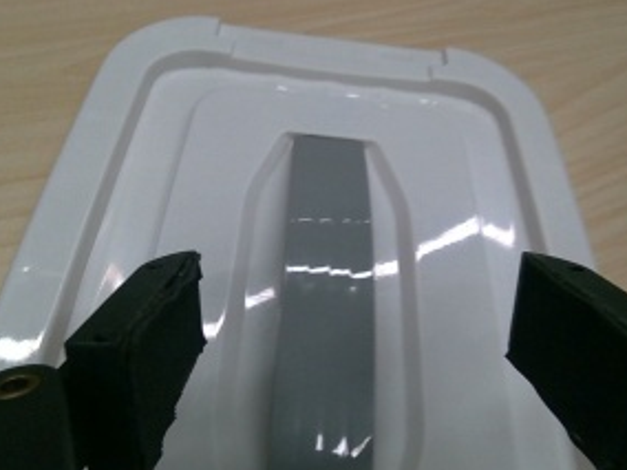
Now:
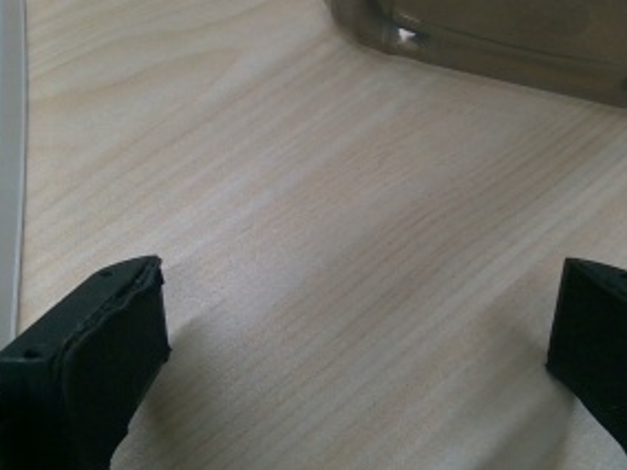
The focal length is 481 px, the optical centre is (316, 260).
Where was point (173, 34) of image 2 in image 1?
out of view
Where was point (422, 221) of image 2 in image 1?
out of view
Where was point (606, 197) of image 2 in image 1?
out of view
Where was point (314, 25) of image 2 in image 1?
out of view
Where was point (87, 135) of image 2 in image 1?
out of view
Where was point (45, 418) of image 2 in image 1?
on the gripper
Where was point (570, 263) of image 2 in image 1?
on the gripper
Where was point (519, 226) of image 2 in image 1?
out of view
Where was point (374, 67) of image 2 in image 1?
out of view
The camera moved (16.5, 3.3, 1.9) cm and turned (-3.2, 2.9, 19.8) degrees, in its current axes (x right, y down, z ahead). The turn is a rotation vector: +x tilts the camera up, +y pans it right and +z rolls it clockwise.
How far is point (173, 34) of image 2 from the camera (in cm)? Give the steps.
Match in image 1: out of view, so can't triangulate
Depth by eye ~ 15.0 cm
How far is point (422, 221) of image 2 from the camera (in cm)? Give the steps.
Match in image 1: out of view, so can't triangulate
Depth by eye ~ 11.9 cm
